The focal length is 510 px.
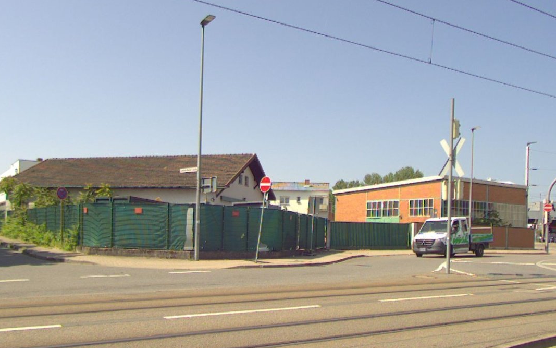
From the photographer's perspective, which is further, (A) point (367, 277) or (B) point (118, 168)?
(B) point (118, 168)

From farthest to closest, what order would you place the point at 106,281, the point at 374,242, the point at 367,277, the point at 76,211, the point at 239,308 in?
the point at 374,242 → the point at 76,211 → the point at 367,277 → the point at 106,281 → the point at 239,308

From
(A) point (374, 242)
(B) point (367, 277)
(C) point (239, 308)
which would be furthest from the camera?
(A) point (374, 242)

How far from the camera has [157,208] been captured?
68.1 ft

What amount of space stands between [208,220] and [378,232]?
19097 millimetres

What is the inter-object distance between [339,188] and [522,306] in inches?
1710

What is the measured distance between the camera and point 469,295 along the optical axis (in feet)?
34.9

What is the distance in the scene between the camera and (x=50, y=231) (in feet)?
87.9

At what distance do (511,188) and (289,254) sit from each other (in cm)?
3390

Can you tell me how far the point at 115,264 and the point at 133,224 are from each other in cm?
431

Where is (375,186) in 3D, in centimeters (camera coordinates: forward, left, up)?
(4892, -906, -114)

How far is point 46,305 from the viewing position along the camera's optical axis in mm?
7585

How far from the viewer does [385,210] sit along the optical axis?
173 feet

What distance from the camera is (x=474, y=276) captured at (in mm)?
15258

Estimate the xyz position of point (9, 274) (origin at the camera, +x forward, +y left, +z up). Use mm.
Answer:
(12921, 7142, -2523)

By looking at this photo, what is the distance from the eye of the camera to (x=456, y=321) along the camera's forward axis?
7.58 meters

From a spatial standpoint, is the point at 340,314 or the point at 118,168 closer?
the point at 340,314

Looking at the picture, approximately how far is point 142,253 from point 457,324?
15418mm

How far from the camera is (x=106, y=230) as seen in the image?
2104cm

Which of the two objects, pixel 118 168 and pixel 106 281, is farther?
pixel 118 168

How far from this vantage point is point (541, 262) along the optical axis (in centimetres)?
2278

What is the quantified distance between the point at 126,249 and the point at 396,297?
13.7 meters

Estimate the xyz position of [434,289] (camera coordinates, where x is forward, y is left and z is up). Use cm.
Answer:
(1134, -340, -243)
